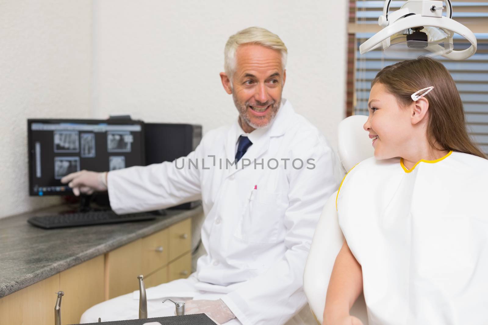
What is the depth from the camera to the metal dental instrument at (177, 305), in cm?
112.5
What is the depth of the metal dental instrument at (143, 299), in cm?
115.4
